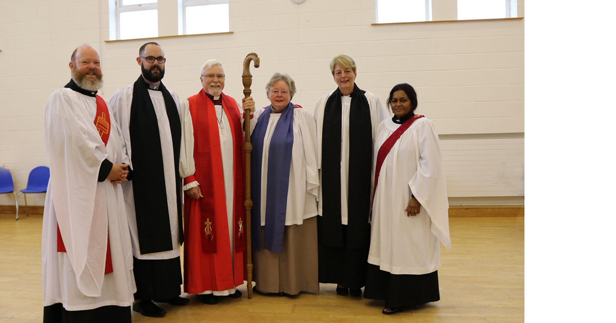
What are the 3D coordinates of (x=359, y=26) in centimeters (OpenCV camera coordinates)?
(81, -214, 680)

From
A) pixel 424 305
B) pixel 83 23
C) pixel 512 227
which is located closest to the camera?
pixel 424 305

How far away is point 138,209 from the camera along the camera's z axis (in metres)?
3.06

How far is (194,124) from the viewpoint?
329cm

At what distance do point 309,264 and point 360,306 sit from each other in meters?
0.51

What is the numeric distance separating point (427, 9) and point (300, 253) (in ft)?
16.7

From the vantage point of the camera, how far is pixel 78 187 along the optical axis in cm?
266

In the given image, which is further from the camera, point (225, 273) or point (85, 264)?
point (225, 273)

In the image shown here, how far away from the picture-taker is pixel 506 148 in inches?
268

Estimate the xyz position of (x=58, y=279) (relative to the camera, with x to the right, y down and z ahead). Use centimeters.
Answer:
(-155, 74, 269)

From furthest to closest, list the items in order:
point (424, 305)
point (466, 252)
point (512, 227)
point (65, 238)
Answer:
point (512, 227) > point (466, 252) > point (424, 305) > point (65, 238)

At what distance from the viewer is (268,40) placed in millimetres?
6977

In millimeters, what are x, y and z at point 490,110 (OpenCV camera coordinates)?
(2870, -809, 6762)

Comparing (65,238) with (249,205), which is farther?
(249,205)

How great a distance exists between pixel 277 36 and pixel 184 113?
13.2 ft

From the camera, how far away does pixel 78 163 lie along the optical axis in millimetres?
2664

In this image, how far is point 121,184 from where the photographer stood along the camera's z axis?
305 cm

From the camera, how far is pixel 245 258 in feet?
11.6

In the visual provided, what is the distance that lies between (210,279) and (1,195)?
649 cm

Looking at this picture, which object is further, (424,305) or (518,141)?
(518,141)

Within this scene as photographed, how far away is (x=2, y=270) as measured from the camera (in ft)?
14.2

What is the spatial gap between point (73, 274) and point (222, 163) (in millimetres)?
1240

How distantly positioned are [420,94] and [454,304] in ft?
13.8
